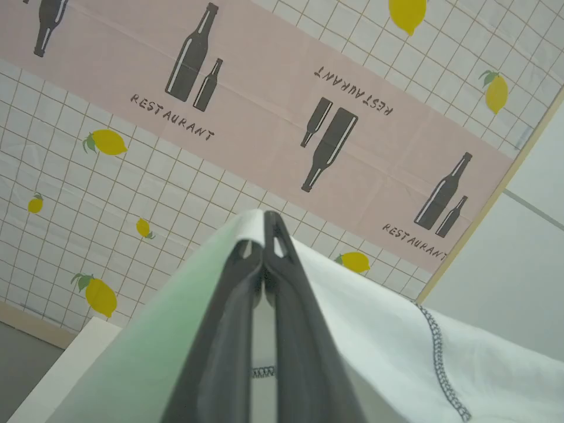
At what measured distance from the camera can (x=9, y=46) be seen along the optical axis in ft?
1.554

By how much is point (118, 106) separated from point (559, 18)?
89.3cm

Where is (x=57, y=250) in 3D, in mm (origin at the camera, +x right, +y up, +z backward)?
(-509, -90, -604)

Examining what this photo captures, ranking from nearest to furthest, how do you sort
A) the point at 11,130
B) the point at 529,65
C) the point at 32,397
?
the point at 32,397, the point at 11,130, the point at 529,65

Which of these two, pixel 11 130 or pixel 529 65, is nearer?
pixel 11 130

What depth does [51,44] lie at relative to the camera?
1.589ft

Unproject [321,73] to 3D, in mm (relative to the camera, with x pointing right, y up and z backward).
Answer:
(75, 269, -562)

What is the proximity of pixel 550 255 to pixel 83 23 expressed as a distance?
1.407 meters

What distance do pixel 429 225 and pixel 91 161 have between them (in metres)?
0.743

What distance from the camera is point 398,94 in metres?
0.591

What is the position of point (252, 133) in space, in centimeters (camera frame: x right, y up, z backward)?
(-6.0, 15.8, -57.9)

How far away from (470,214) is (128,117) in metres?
0.761

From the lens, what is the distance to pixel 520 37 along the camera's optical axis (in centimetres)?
58.5

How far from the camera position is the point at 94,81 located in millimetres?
513

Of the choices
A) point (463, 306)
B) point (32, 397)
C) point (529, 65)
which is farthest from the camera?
point (463, 306)

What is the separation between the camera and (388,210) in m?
0.661

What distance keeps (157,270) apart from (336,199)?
1.422 ft

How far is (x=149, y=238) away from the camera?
619 mm

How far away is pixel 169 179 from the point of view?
58.5 centimetres

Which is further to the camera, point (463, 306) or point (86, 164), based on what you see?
point (463, 306)

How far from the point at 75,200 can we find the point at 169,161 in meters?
0.226

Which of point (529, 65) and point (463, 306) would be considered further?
point (463, 306)

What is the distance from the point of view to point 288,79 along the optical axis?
55.8cm
